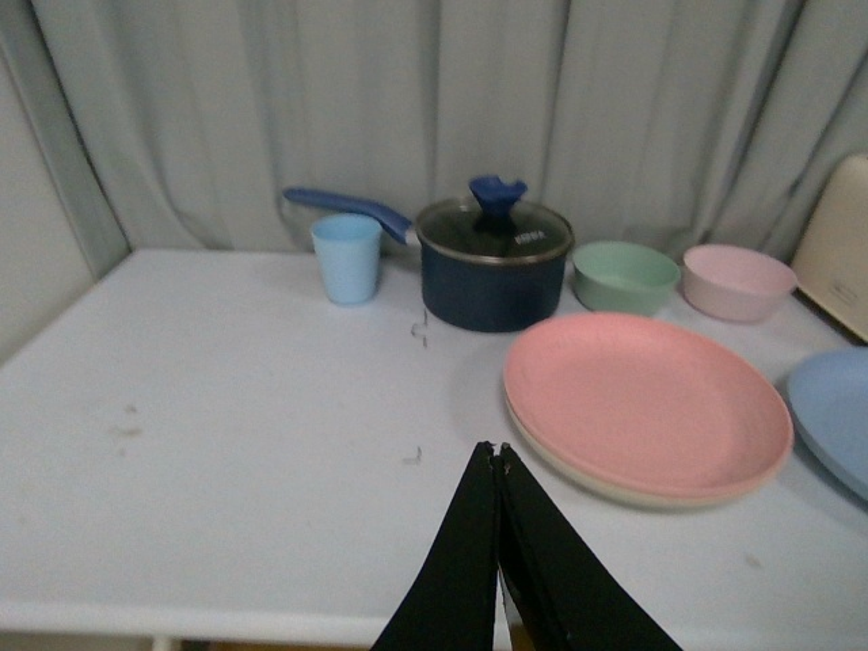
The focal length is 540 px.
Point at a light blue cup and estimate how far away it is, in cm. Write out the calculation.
Location: (345, 238)
Endpoints: (343, 214), (360, 302)
Apparent size = sqrt((360 - 343)^2 + (302 - 214)^2) = 90 px
Physical size: about 10.2 cm
Depth = focal length * physical size / apparent size = 540 * 10.2 / 90 = 61.2 cm
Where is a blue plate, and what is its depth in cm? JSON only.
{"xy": [827, 387], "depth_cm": 49.1}
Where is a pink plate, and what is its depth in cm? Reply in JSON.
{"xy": [640, 407], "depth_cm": 46.4}
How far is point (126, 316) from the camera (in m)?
0.594
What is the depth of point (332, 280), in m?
0.596
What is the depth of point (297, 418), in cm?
46.4
